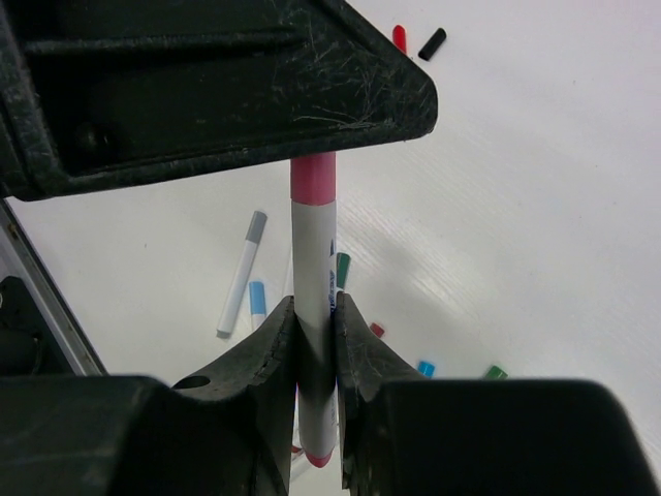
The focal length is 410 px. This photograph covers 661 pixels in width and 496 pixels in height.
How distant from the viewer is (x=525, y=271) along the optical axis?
12.34 inches

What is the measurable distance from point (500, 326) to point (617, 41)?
0.260 metres

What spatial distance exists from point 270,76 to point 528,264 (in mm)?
287

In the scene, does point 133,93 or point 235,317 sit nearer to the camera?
point 133,93

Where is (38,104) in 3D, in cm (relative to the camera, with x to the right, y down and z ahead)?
(-4.9, -2.4, 6.7)

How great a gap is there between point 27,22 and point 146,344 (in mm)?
370

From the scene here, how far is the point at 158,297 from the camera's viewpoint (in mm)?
399

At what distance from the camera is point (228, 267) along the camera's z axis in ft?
1.267

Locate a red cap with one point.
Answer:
[400,38]

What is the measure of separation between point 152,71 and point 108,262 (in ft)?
1.334

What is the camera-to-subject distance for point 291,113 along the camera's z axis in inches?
3.34

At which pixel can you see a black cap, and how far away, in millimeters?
(433,43), 379 millimeters

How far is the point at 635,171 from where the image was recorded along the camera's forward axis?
310mm

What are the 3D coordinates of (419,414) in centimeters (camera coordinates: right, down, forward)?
(0.7, 1.3, 3.2)

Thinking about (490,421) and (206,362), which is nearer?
(490,421)

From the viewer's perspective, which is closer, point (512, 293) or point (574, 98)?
point (512, 293)

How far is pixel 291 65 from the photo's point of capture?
83mm

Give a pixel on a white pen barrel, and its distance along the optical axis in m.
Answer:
[312,269], 0.110 m

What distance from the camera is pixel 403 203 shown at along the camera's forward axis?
13.97 inches

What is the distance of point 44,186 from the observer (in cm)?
7.0
